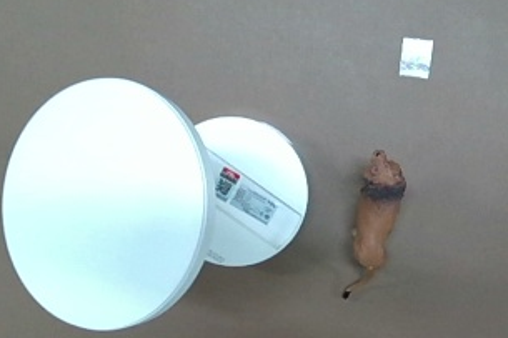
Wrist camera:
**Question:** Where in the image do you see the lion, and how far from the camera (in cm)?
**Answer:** 375,220, 48.6 centimetres

